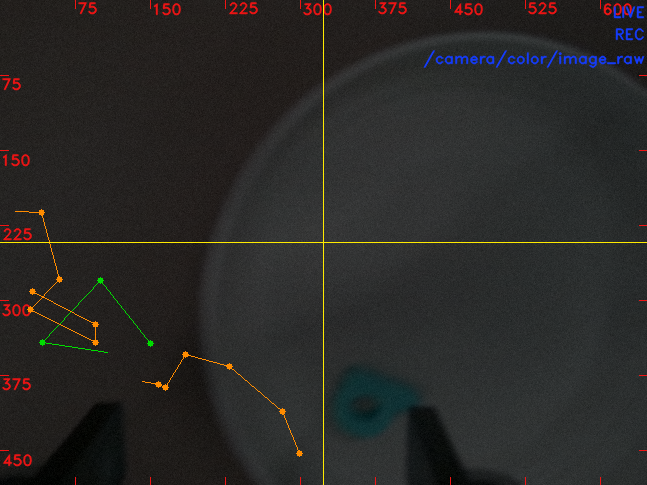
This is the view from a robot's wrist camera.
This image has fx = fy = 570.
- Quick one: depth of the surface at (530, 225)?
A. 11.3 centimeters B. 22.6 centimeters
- B
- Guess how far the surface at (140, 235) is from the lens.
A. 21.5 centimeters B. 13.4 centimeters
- A
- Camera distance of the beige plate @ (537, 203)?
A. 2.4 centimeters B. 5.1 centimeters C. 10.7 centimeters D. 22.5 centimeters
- D
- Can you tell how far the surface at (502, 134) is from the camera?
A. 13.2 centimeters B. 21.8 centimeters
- B
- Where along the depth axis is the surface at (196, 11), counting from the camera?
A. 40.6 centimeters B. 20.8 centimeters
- B
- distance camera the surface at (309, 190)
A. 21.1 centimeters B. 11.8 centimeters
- A
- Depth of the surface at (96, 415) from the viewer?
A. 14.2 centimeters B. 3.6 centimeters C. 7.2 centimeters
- A
